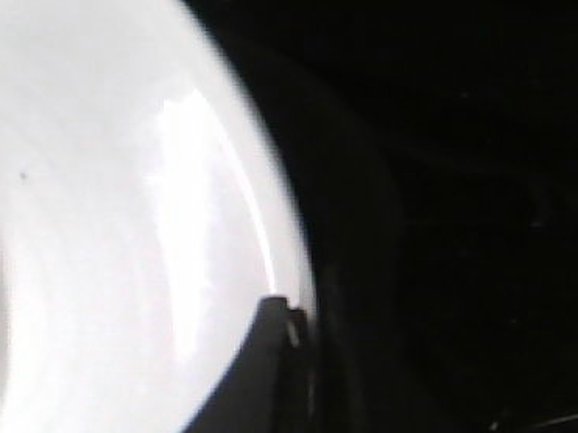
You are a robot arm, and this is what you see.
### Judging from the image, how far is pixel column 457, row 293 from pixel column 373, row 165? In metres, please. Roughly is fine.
0.04 metres

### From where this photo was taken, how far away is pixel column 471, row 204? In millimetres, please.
180 millimetres

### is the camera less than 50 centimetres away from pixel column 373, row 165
yes

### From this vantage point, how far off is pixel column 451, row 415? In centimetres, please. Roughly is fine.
18 centimetres

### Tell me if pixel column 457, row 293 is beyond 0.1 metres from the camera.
yes

